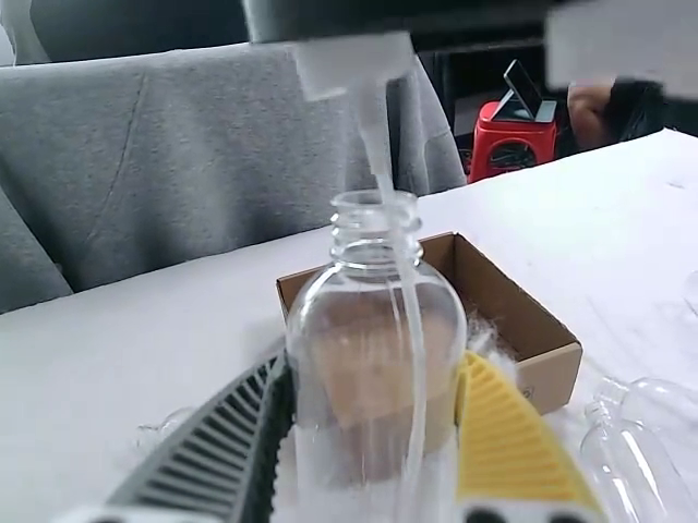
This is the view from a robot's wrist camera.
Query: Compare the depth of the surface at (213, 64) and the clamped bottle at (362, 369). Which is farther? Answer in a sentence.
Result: It's the surface at (213, 64).
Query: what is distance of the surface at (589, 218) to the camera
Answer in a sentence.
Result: It's roughly 19.1 inches from the lens.
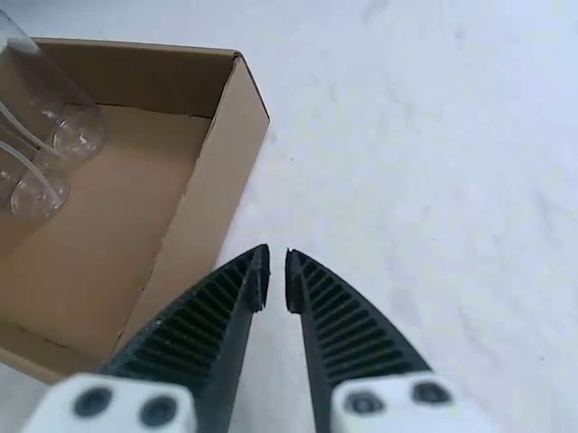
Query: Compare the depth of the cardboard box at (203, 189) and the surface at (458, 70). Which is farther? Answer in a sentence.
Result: It's the surface at (458, 70).
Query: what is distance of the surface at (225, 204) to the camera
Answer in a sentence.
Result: It's roughly 8.2 inches from the lens.
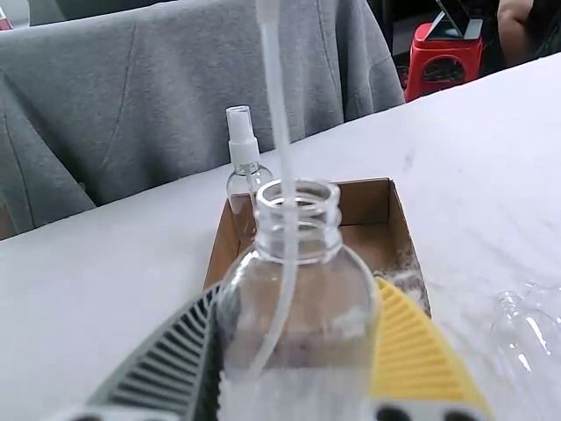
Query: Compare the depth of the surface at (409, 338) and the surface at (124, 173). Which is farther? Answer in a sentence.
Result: It's the surface at (124, 173).
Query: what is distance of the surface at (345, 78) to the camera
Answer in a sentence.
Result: It's roughly 22.6 inches from the lens.
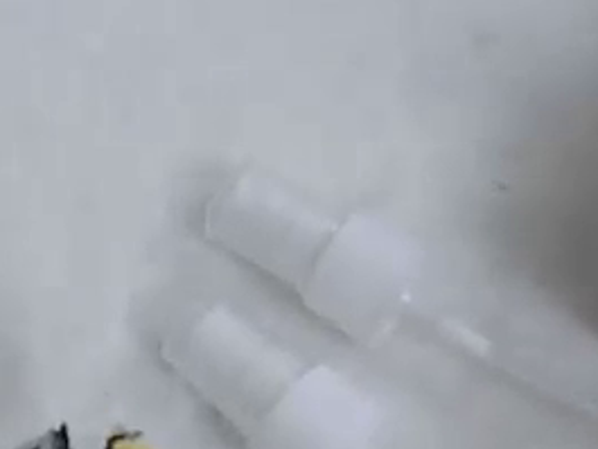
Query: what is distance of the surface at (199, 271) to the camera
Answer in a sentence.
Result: It's roughly 7.6 inches from the lens.
